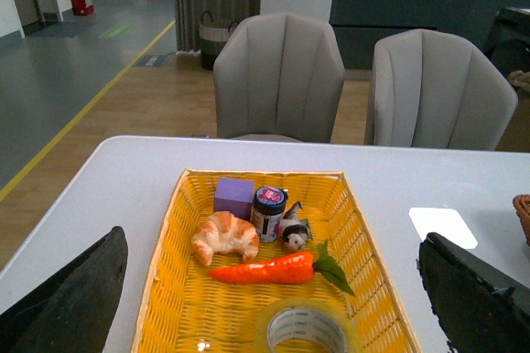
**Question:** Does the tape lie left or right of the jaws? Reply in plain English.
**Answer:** The tape lies to the gripper's right.

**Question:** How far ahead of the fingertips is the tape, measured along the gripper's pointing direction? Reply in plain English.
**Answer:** For the fingertips to be even with the tape, the arm must advance 20 cm.

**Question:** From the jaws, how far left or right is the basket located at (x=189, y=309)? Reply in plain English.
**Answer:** Compared with the fingertips, the basket located at (x=189, y=309) sits off to the side by 7 cm left.

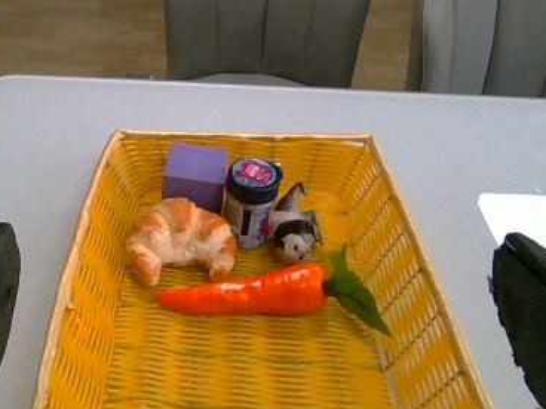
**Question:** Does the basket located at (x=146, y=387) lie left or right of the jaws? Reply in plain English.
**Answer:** The basket located at (x=146, y=387) lies to the gripper's left.

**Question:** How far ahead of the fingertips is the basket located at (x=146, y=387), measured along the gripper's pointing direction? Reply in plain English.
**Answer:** For the fingertips to be even with the basket located at (x=146, y=387), the arm must advance 21 cm.

